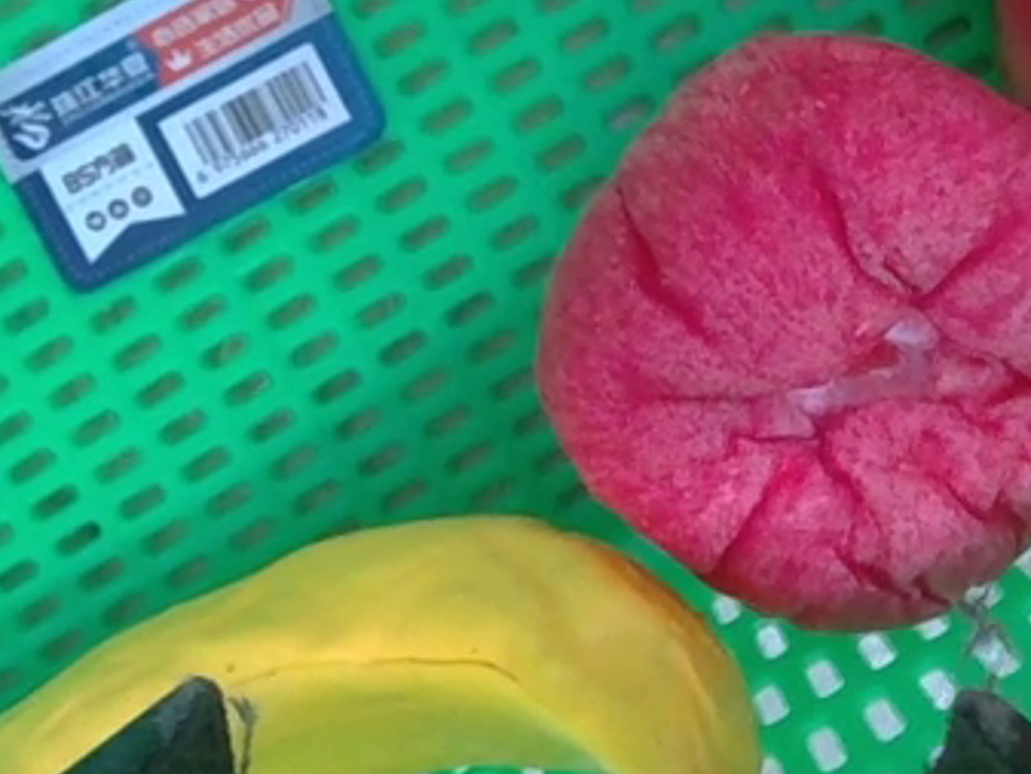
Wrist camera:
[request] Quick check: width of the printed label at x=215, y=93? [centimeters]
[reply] 3.4 cm
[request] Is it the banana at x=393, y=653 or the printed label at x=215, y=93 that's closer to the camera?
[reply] the banana
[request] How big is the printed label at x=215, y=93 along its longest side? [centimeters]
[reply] 5.5 cm
